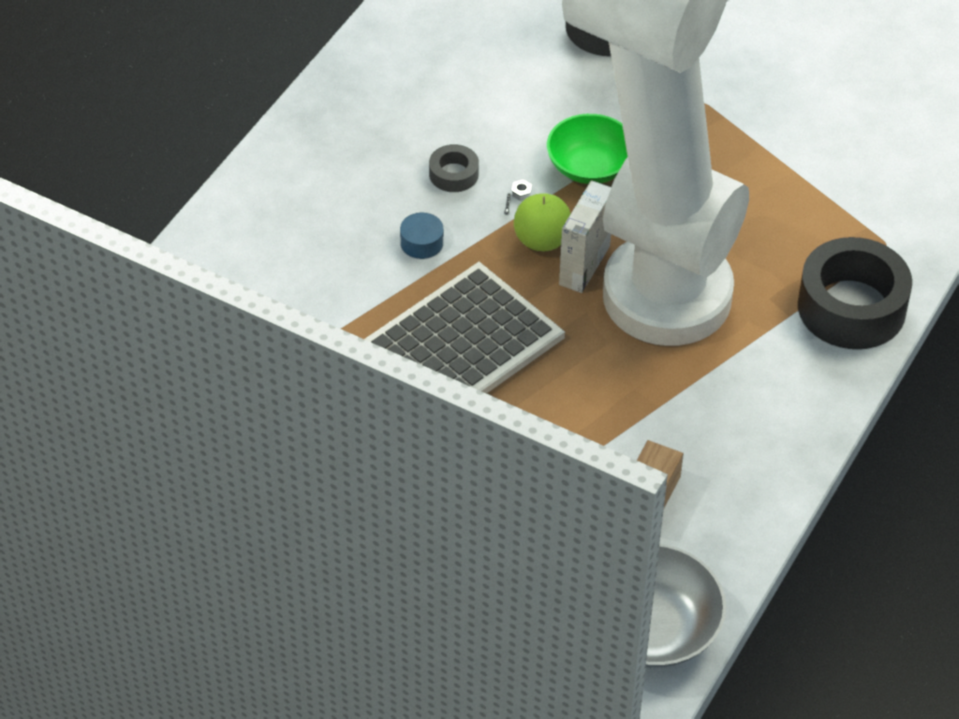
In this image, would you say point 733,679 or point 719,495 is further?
point 733,679

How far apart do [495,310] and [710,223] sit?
263 millimetres

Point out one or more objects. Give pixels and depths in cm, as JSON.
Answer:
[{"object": "cylinder", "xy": [421, 235], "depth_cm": 269.9}]

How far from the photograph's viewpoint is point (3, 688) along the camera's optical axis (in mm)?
2648

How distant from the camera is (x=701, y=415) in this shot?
8.462ft

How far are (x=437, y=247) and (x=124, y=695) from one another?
1.885 ft

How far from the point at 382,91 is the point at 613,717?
102.1cm

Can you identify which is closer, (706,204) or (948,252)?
(706,204)

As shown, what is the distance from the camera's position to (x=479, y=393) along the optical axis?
1.88m

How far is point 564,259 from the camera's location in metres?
2.65

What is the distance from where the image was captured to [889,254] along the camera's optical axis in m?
2.66

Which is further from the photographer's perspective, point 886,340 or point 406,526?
point 886,340

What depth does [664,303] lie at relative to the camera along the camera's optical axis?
8.613ft

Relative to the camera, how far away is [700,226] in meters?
2.51

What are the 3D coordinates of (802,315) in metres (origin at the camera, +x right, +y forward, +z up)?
(0.334, 2.656, 0.045)

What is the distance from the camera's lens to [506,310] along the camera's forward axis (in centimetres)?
264.6

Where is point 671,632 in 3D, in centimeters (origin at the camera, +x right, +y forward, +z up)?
(18.0, 240.7, -25.6)

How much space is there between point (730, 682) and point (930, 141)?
2.338ft
